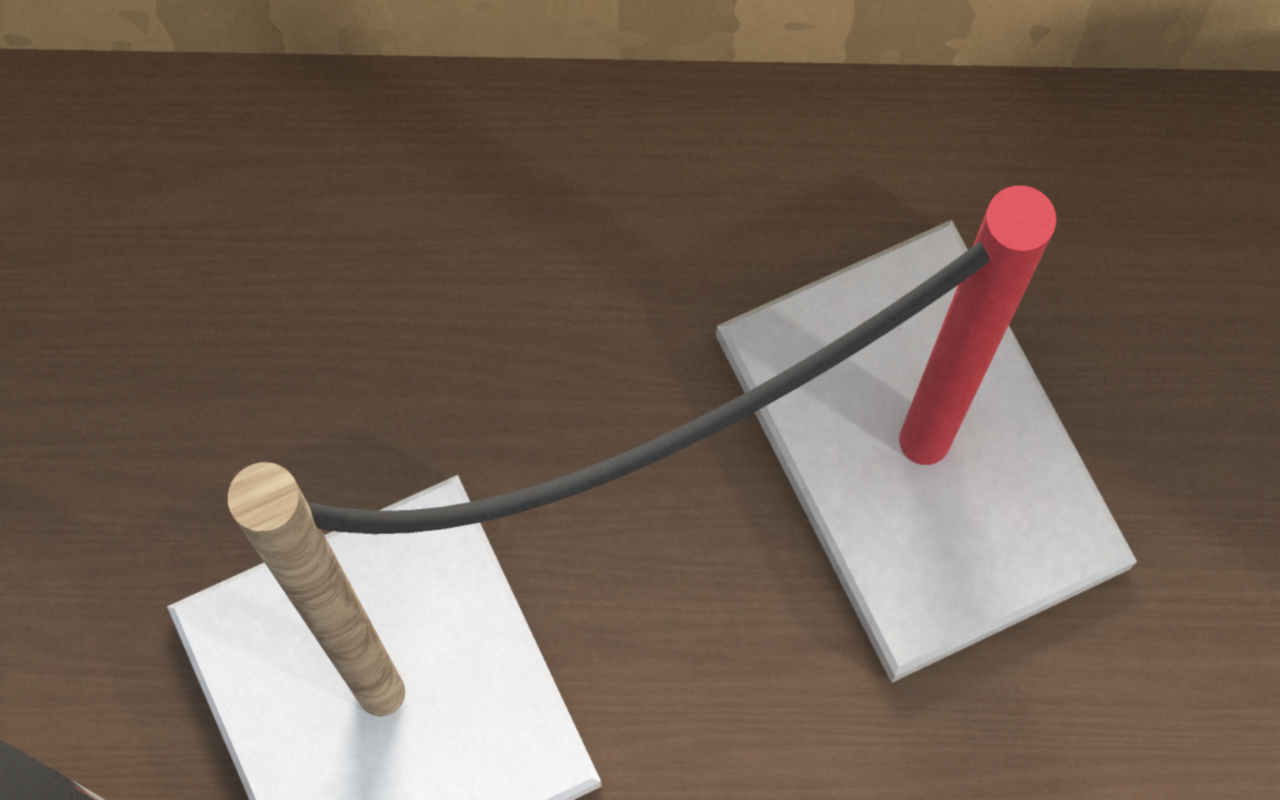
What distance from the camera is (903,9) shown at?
2.517 ft

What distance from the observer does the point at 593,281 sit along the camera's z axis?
785 millimetres

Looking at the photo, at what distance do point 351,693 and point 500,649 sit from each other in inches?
1.84

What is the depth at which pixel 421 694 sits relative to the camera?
0.732 meters

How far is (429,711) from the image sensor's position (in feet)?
2.398

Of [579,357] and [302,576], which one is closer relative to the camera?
[302,576]

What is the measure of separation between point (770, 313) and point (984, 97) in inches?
4.31

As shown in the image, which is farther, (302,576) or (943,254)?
(943,254)

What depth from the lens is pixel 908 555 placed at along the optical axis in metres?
0.745

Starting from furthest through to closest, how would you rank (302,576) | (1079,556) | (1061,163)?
(1061,163) → (1079,556) → (302,576)

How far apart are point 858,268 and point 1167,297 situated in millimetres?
102

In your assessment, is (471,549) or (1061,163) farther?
(1061,163)

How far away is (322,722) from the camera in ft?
2.395

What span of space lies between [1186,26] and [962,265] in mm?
234

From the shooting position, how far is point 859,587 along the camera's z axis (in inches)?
29.21

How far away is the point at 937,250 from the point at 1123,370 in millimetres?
71

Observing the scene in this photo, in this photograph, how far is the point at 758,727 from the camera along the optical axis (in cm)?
74.5

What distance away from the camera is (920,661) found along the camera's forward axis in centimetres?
73.7

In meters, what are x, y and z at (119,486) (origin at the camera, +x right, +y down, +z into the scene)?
(-0.164, 0.027, 0.766)

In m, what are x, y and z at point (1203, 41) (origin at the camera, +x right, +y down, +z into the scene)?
(0.182, -0.116, 0.786)

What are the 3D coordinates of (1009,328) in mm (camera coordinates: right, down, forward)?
(117, -23, 767)

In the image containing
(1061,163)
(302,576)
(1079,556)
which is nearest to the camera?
(302,576)

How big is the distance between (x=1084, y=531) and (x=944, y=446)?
0.175ft
